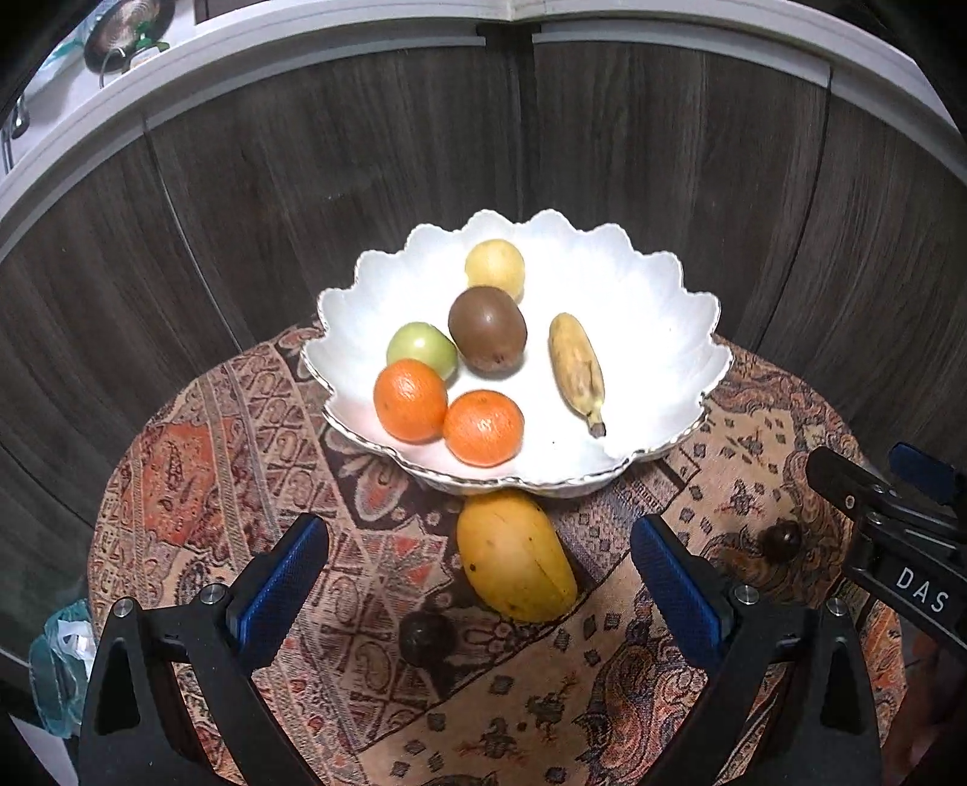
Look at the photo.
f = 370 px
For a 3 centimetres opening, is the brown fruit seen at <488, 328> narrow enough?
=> No.
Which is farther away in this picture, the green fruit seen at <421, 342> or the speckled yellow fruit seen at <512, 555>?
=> The green fruit.
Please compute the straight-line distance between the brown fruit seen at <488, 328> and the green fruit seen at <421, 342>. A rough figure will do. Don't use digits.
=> Four centimetres.
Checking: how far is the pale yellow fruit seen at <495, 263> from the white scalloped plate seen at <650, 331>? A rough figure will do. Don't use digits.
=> Fourteen centimetres.
